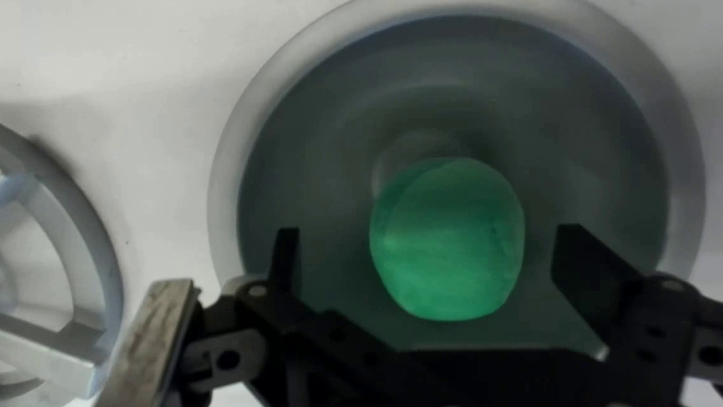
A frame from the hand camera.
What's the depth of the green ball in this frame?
6 inches
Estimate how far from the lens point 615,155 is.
6 inches
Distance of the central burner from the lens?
not found
